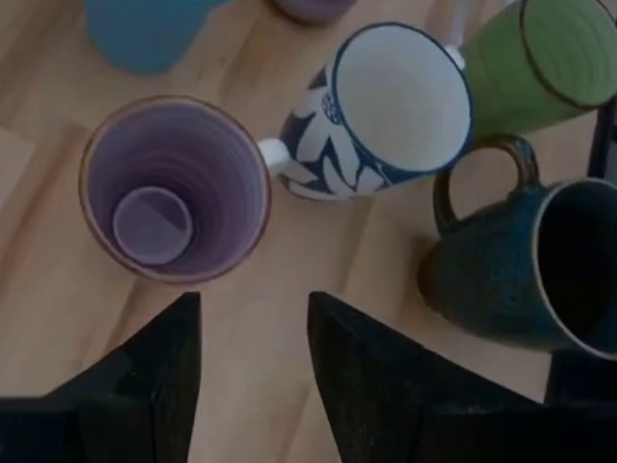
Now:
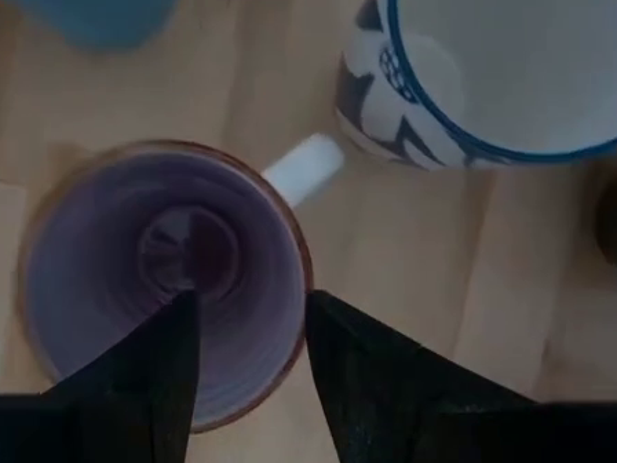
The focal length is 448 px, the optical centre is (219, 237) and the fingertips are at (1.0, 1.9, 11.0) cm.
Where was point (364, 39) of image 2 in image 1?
[312, 94]
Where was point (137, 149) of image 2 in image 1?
[165, 99]
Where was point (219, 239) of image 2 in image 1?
[179, 223]
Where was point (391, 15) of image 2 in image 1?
[333, 77]
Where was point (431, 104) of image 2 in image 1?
[347, 127]
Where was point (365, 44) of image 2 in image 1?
[313, 96]
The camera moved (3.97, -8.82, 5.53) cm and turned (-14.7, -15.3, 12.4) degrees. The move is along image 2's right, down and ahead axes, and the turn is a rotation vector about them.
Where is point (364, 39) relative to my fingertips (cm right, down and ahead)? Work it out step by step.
In image 1: (312, 94)
Lens distortion: small
Without the rotation = (312, 94) rotated by (14.7, 15.3, -12.4) degrees = (414, -106)
Parallax in y = -106 - 39 = -145 px
Pixels from centre = -106 - 237 = -343 px
Depth = (focal length * move down - pixels from centre * move ahead) / parallax = (448 * (-8.82) - (-343) * 5.53) / (-145) = (-3951.36 - (-1896.79)) / (-145) = -2054.57 / (-145) = 14.2 cm
Right of the camera = (x - centre x) * depth / focal length = (364 - 219) * 14.2 / 448 = 4.6 cm
Down from the camera = (y - centre y) * depth / focal length = (39 - 237) * 14.2 / 448 = -6.3 cm
From the fingertips = (right, down, depth) - fingertips = (4.6, -6.3, 14.2) - (1.0, 1.9, 11.0) = (3.6, -8.2, 3.2) cm
Would closing now pinch that exact spot? no
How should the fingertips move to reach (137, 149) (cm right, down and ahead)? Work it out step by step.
In image 1: (165, 99)
Lens distortion: small
Without the rotation = (165, 99) rotated by (14.7, 15.3, -12.4) degrees = (240, -36)
Parallax in y = -36 - 149 = -185 px
Pixels from centre = -36 - 237 = -273 px
Depth = (focal length * move down - pixels from centre * move ahead) / parallax = (448 * (-8.82) - (-273) * 5.53) / (-185) = (-3951.36 - (-1509.69)) / (-185) = -2441.67 / (-185) = 13.2 cm
Right of the camera = (x - centre x) * depth / focal length = (137 - 219) * 13.2 / 448 = -2.4 cm
Down from the camera = (y - centre y) * depth / focal length = (149 - 237) * 13.2 / 448 = -2.6 cm
From the fingertips = (right, down, depth) - fingertips = (-2.4, -2.6, 13.2) - (1.0, 1.9, 11.0) = (-3.4, -4.5, 2.2) cm
Would closing now pinch that exact spot? no
